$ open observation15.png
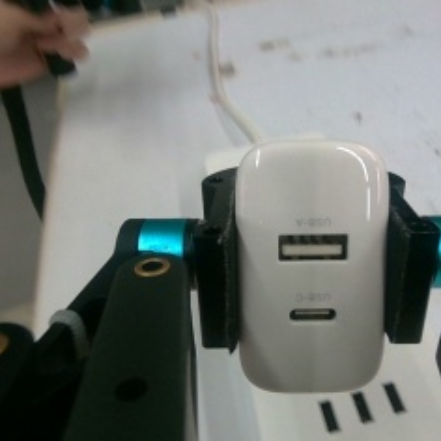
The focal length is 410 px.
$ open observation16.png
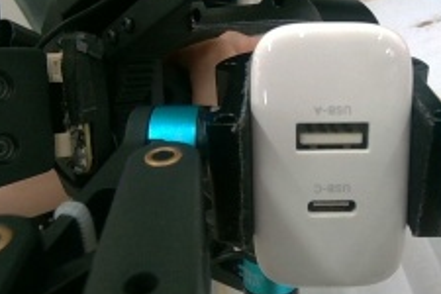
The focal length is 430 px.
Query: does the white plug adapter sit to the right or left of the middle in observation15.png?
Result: right
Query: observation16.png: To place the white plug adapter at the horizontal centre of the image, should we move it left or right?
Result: left
